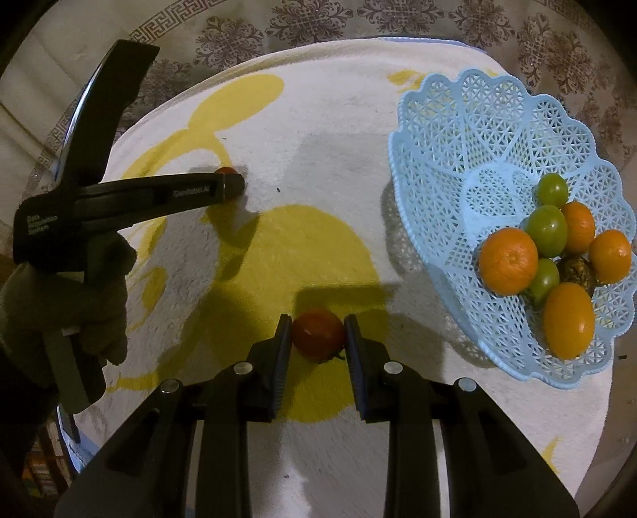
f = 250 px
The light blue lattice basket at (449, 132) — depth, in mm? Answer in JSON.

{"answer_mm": 141}

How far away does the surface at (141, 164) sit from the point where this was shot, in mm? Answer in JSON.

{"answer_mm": 277}

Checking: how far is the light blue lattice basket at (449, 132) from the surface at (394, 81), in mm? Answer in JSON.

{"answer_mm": 107}

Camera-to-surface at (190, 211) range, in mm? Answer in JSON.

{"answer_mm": 221}

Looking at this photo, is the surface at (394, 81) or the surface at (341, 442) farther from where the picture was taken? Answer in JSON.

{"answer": "surface at (394, 81)"}

